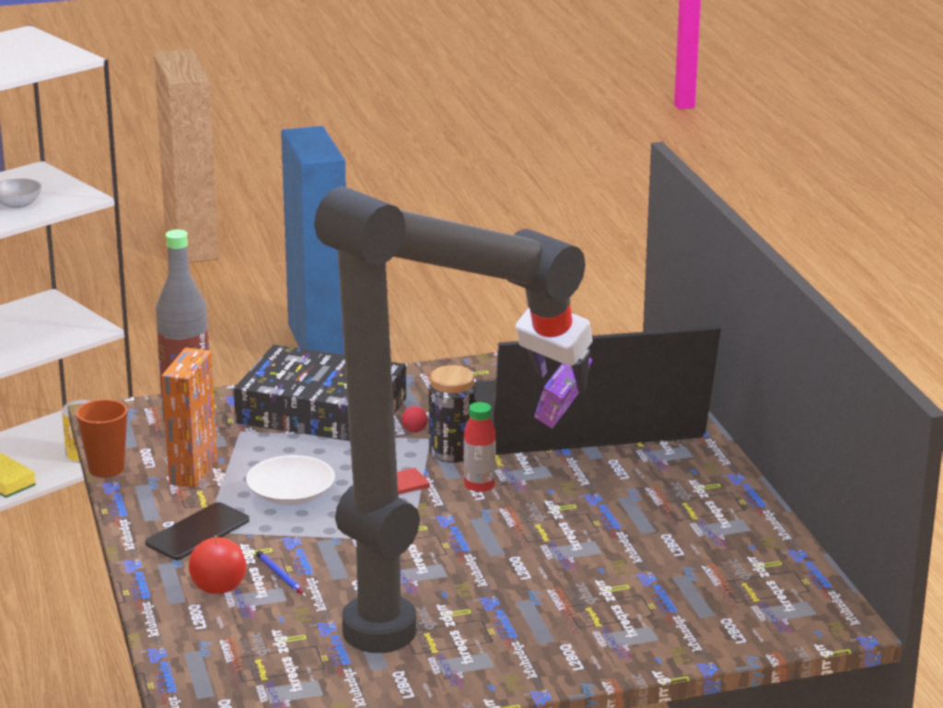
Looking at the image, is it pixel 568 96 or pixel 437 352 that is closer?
pixel 437 352

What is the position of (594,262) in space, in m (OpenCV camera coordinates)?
(0.305, -0.227, 5.306)

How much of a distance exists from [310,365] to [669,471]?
0.579 m

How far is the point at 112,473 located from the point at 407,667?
64.7 centimetres

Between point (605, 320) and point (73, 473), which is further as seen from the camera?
point (605, 320)

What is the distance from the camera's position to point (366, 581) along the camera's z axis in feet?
8.743

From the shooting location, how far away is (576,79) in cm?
654.4

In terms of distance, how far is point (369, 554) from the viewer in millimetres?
2645

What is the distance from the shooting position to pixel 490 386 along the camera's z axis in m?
3.322

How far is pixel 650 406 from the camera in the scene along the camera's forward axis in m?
3.141

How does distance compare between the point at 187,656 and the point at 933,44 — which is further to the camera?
the point at 933,44

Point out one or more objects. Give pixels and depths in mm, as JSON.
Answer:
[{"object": "box", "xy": [190, 417], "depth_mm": 3007}]

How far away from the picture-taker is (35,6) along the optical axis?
23.585ft

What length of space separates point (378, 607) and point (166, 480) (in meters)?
0.533

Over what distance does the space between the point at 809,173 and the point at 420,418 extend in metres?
2.903

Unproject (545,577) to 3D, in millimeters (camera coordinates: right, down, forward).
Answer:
(99, 298, 2850)

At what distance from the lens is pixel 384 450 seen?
8.462 feet

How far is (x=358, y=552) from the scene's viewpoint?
265.8 centimetres
